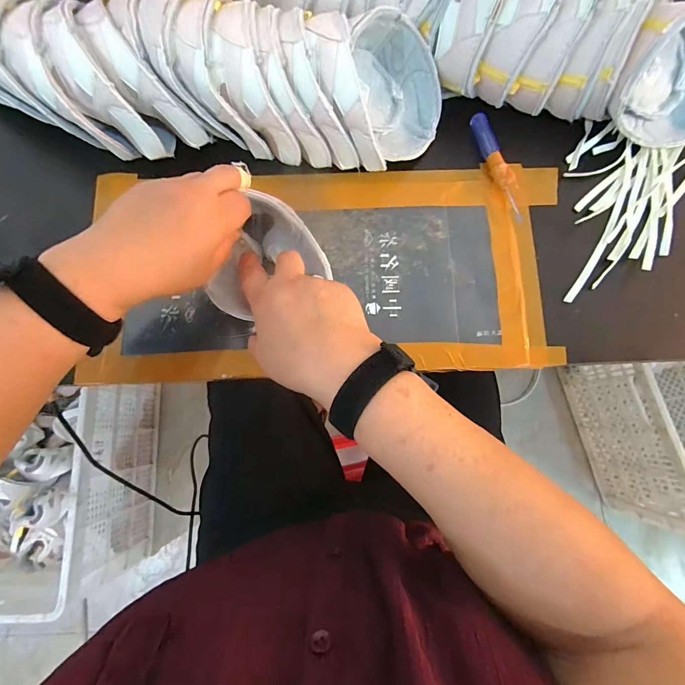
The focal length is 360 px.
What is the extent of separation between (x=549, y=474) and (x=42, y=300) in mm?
1177

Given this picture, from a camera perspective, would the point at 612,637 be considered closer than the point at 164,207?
Yes

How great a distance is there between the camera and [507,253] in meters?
0.35

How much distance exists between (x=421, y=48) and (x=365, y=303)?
0.24 metres

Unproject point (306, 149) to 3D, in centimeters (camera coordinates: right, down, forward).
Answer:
(-3.5, -18.6, 35.0)

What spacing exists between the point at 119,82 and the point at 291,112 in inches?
5.92

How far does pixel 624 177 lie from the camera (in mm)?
365

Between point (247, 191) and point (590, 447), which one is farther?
point (590, 447)

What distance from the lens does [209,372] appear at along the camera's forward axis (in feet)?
1.09

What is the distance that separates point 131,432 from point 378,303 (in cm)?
87.8

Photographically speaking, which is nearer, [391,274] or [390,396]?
[390,396]

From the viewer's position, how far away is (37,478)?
0.84 metres

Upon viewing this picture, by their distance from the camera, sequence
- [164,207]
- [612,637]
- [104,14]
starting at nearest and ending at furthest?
[612,637] < [164,207] < [104,14]

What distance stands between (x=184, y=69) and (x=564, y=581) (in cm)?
43.7

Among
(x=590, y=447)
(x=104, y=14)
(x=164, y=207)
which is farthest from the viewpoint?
(x=590, y=447)

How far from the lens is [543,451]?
40.74 inches

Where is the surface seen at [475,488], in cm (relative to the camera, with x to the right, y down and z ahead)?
(7.6, 8.3, 20.6)

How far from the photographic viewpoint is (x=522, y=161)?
0.38 m

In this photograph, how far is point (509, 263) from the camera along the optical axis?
0.35 metres

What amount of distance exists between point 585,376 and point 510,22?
94.0cm

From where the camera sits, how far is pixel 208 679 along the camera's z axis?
18.1 centimetres

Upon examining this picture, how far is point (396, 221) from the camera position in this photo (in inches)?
14.20

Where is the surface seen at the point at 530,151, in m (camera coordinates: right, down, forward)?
(0.200, -0.203, 0.386)
